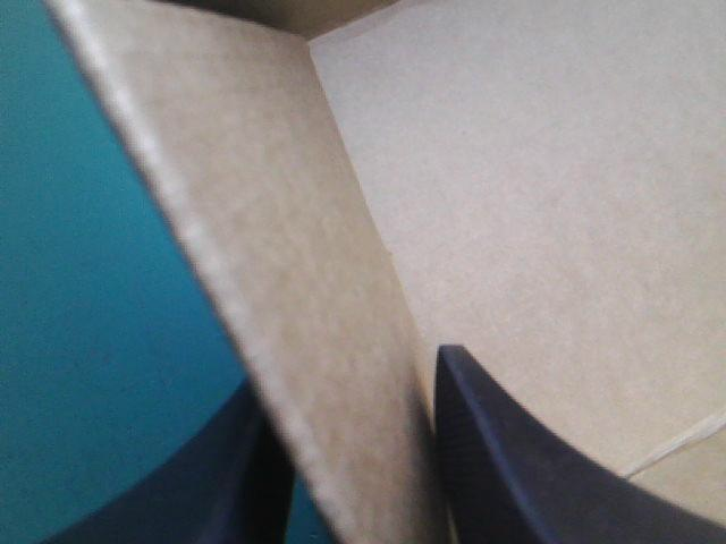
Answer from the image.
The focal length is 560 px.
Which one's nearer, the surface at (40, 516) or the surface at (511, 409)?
The surface at (511, 409)
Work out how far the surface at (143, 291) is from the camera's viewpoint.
12.7 inches
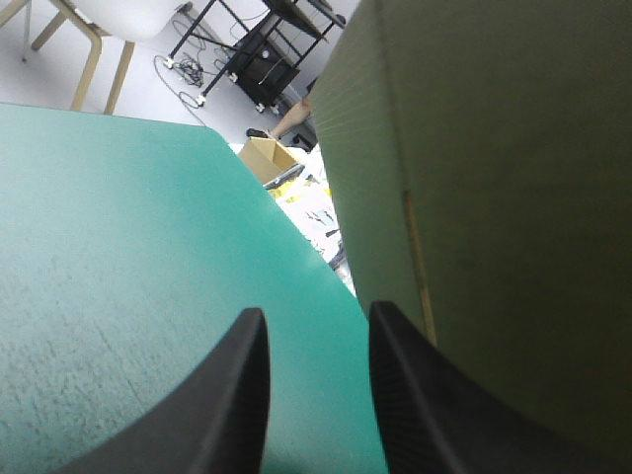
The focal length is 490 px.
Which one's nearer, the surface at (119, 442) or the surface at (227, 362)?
The surface at (119, 442)
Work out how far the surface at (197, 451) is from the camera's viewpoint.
2.5 inches
